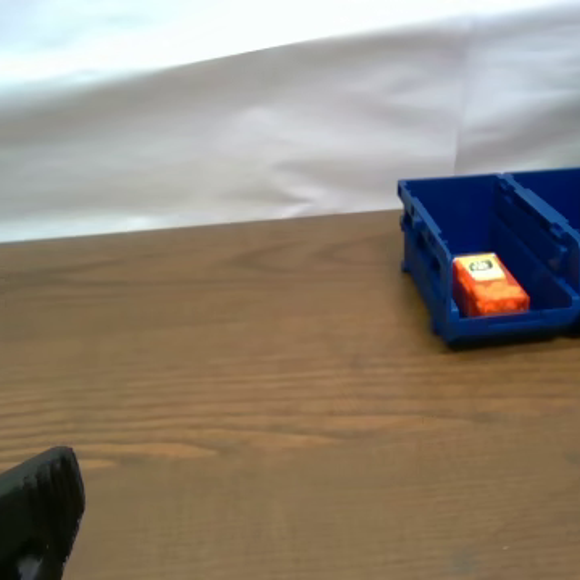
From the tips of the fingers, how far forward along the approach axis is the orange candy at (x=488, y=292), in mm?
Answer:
approx. 279 mm
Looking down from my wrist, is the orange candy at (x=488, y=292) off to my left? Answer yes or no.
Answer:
no
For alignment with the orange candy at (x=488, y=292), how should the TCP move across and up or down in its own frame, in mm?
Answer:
104 mm right; 98 mm down
